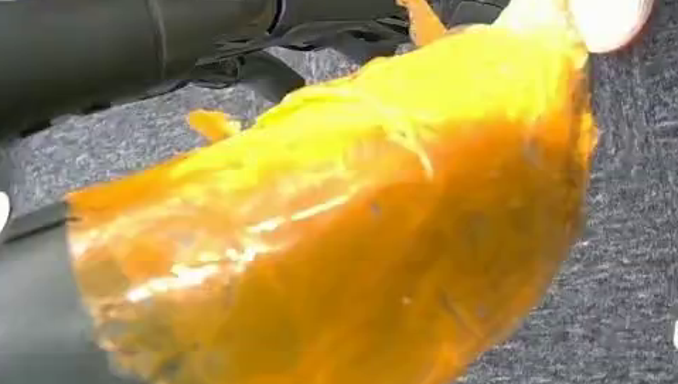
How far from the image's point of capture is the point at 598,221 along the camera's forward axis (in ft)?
2.101

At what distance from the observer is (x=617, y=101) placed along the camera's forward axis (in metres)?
0.656

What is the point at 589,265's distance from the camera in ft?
2.084

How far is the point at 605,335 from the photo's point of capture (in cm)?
61.1

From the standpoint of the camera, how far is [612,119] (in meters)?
0.655

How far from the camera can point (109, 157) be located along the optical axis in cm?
105.3

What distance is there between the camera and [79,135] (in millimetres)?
1107
